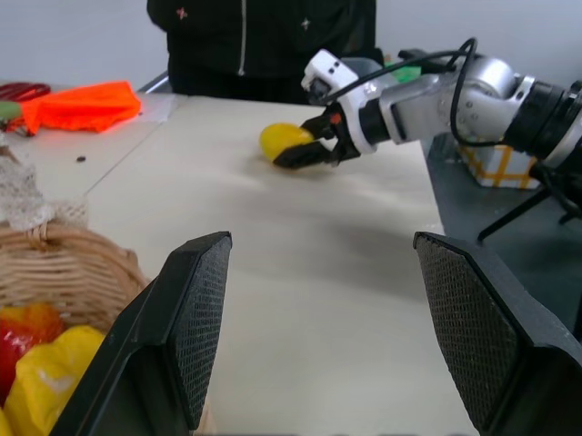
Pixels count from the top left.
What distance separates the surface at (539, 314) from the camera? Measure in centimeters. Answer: 6.3 centimeters
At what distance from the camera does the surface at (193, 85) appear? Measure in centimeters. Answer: 79.8 centimeters
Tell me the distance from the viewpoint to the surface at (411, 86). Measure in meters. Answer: 0.344 meters
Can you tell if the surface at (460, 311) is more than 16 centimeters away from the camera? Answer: no
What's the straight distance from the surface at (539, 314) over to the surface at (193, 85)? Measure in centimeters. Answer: 84.1 centimeters
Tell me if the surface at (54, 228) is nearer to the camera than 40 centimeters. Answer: yes
